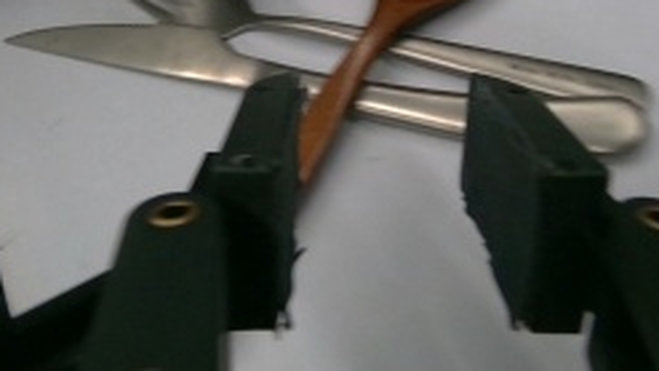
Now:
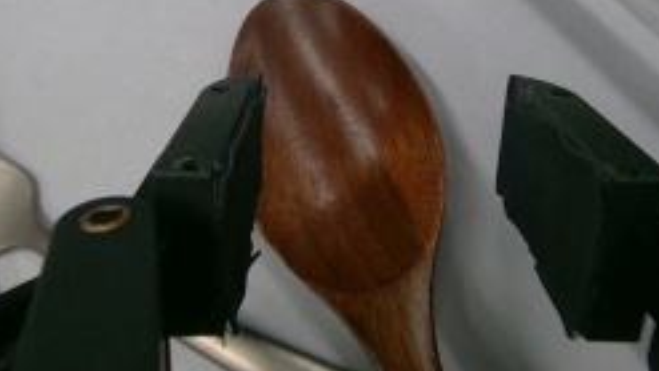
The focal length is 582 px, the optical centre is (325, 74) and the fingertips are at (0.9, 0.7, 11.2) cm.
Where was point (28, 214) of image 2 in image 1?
[248, 15]
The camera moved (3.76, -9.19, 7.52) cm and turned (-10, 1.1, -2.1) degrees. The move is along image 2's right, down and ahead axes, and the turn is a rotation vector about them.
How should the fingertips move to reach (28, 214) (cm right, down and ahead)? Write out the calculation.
Same point in image 1: (248, 15)
Lens distortion: small
Without the rotation = (248, 15) rotated by (10, -1.1, 2.1) degrees = (238, -94)
Parallax in y = -94 - 214 = -308 px
Pixels from centre = -94 - 74 = -168 px
Depth = (focal length * move down - pixels from centre * move ahead) / parallax = (582 * (-9.19) - (-168) * 7.52) / (-308) = (-5348.58 - (-1263.36)) / (-308) = -4085.22 / (-308) = 13.3 cm
Right of the camera = (x - centre x) * depth / focal length = (28 - 325) * 13.3 / 582 = -6.8 cm
Down from the camera = (y - centre y) * depth / focal length = (214 - 74) * 13.3 / 582 = 3.2 cm
Offset = (right, down, depth) - fingertips = (-6.8, 3.2, 13.3) - (0.9, 0.7, 11.2) = (-7.7, 2.5, 2.1) cm
Between the fingers? no
